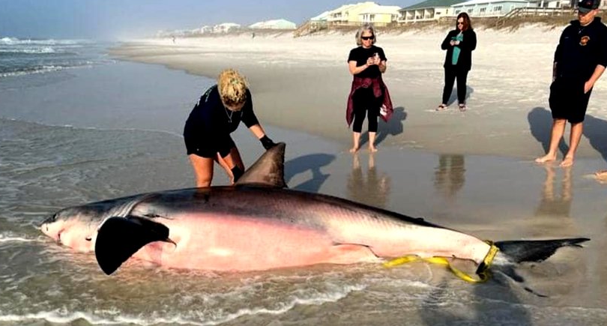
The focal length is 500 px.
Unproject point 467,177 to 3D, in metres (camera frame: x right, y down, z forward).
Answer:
(1.94, 0.18, 5.93)

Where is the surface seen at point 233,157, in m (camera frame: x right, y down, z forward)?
(-0.71, -0.05, 5.08)

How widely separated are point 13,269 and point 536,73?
15.4 metres

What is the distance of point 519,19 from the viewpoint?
32.6 meters

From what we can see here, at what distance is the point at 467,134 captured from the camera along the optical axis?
26.5 feet

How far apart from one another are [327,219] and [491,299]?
1211mm

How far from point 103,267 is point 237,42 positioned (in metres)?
68.8

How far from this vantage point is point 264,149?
7.40m

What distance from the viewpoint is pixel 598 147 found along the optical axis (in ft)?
23.6

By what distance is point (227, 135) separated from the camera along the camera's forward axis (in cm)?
478

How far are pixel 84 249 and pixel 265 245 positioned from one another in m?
1.54

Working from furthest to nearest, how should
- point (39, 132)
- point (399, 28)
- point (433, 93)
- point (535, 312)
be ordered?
point (399, 28)
point (433, 93)
point (39, 132)
point (535, 312)

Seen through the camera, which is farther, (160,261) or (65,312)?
(160,261)

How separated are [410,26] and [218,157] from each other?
43.4 m

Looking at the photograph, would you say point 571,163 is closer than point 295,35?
Yes

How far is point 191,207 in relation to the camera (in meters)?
3.68

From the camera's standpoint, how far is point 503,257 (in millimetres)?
3598

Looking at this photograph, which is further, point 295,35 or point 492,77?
point 295,35

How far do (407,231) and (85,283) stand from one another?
7.60 ft

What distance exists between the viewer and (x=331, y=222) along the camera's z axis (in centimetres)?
363

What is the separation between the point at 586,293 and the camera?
3.20 metres

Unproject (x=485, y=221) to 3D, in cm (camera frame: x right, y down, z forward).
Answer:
(166, 53, 454)

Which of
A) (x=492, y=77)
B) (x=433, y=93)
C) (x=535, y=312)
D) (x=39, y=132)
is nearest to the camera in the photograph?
(x=535, y=312)
